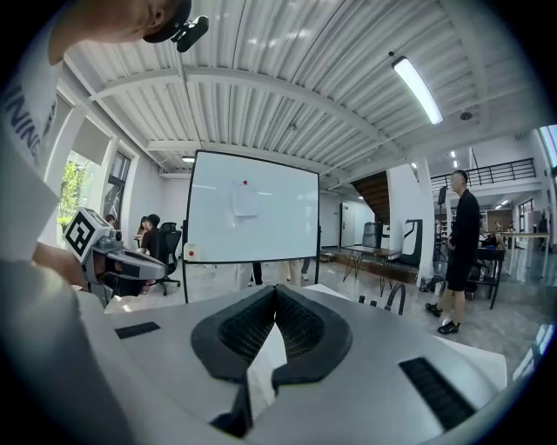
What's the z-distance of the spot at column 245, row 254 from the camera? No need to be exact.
41 inches.
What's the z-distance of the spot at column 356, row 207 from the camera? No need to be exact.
197 inches.
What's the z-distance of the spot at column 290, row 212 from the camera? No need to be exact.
48 inches.
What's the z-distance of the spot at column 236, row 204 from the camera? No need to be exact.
40 inches.
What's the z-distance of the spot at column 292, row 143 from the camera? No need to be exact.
103 inches.
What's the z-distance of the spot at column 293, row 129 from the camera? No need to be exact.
82 inches.
